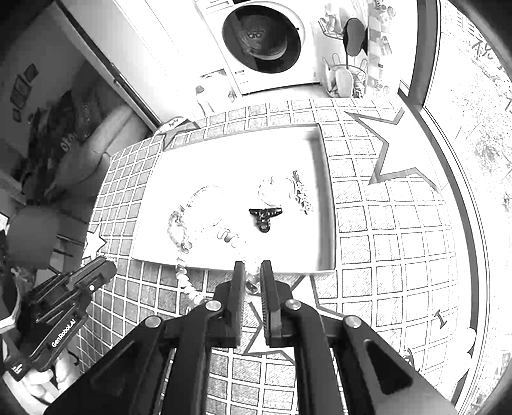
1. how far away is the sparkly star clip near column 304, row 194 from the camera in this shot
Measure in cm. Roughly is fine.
Estimated at 24 cm.
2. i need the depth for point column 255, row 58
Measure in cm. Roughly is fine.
Close to 92 cm.
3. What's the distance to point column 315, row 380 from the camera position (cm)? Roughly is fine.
I'd say 4 cm.
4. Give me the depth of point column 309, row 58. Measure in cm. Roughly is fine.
Close to 91 cm.
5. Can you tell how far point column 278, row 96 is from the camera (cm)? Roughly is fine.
It's 118 cm away.
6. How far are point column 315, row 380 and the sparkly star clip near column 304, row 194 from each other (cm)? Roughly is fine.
Around 22 cm.
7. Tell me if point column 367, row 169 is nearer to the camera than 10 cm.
no
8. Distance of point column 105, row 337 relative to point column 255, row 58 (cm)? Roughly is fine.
The distance is about 143 cm.
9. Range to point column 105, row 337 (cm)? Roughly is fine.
Around 26 cm.
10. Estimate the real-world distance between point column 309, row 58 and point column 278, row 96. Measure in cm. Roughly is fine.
About 37 cm, straight-line.
